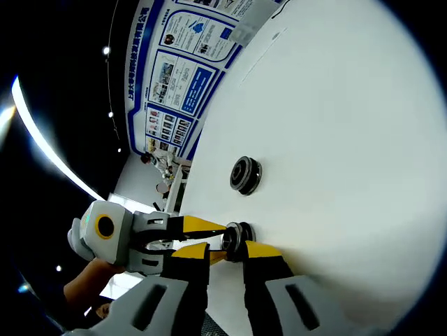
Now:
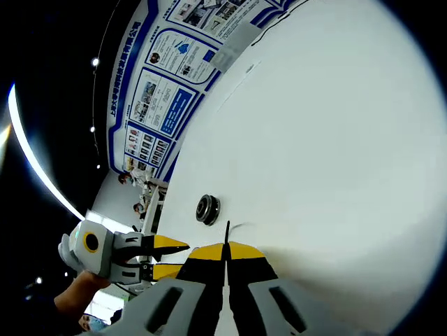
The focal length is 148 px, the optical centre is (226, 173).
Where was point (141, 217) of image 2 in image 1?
[164, 197]
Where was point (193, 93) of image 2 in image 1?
[213, 71]
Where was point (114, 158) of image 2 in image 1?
[135, 140]
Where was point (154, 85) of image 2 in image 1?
[171, 66]
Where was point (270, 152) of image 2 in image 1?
[324, 102]
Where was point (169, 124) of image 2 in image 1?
[190, 102]
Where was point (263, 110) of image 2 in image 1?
[303, 66]
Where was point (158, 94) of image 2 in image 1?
[177, 74]
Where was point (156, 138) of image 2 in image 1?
[178, 118]
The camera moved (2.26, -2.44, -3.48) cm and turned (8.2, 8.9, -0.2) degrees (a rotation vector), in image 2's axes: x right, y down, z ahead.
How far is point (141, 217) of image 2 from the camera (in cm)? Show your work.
Match in image 1: (164, 197)
Lens distortion: too large to triangulate
Depth ≈ 257.5 cm
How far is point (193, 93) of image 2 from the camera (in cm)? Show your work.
Match in image 1: (213, 71)
Lens distortion: too large to triangulate
Depth ≈ 206.7 cm
